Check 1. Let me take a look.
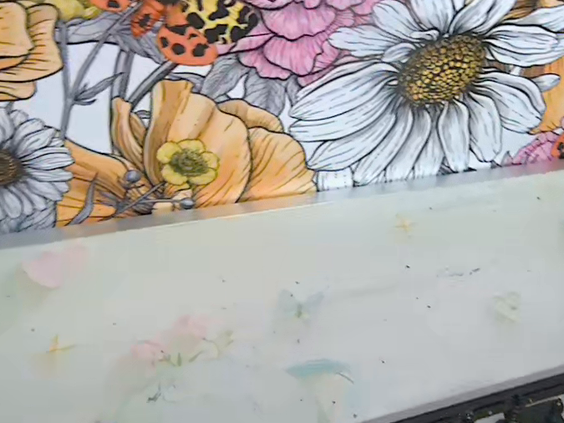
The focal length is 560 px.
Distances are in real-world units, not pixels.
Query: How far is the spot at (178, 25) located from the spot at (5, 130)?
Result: 18.4 centimetres
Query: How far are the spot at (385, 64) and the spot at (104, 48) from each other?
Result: 27.0 centimetres
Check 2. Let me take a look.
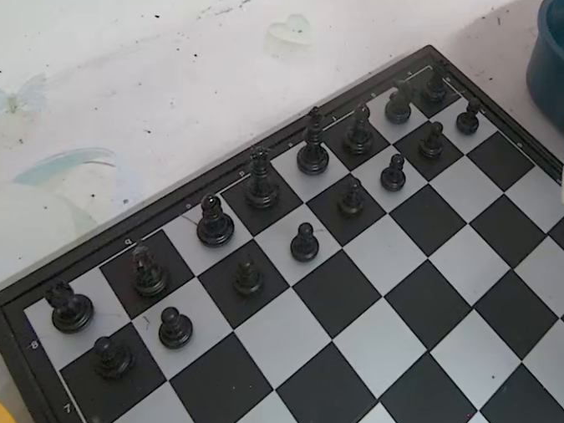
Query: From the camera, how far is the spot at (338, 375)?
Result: 29.7 centimetres
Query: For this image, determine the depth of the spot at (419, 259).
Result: 32.7 centimetres
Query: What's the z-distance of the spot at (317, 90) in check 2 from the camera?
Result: 42.1 centimetres
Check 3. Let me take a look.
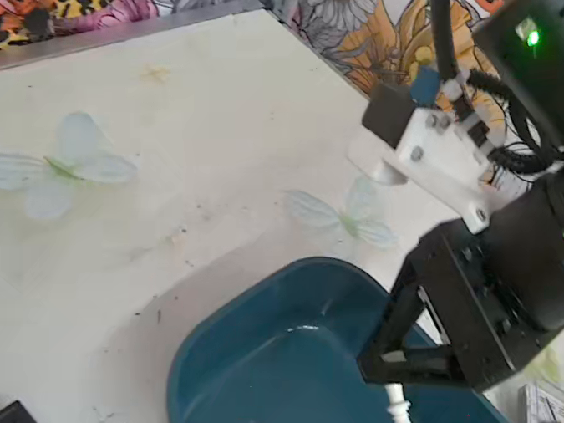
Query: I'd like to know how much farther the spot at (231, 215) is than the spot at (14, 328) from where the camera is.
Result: 10.3 centimetres
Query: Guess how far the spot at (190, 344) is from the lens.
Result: 35.1 centimetres
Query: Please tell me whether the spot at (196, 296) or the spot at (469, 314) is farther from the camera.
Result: the spot at (196, 296)
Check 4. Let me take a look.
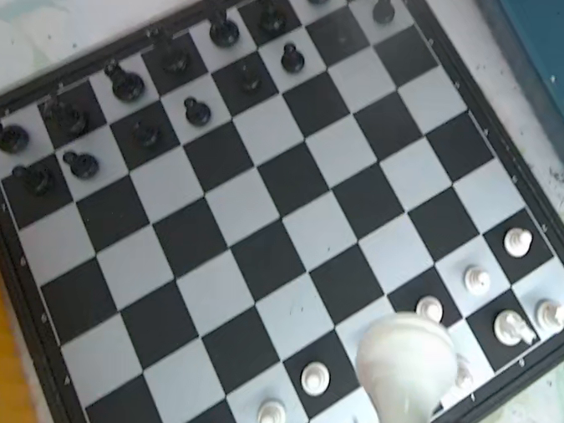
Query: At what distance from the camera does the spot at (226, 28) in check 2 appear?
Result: 45.3 centimetres
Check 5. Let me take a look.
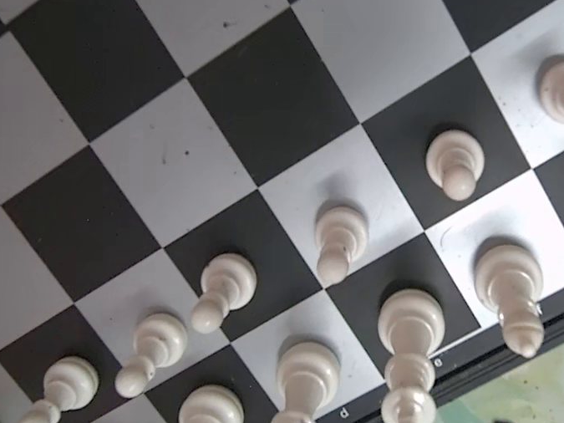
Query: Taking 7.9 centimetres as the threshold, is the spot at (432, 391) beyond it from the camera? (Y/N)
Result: Y
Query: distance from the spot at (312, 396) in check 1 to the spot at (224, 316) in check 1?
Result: 11.0 centimetres
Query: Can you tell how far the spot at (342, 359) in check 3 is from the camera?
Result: 44.4 centimetres
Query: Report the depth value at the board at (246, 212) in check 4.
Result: 37.7 centimetres
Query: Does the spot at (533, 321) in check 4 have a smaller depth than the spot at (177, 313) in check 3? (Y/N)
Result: Y
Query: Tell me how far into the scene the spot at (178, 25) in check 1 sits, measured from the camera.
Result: 53.7 centimetres
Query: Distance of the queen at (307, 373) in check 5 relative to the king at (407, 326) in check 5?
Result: 3.5 centimetres
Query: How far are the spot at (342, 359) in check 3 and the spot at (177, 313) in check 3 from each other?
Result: 12.4 centimetres
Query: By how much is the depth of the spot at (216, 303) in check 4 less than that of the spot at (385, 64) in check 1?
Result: 21.8 centimetres
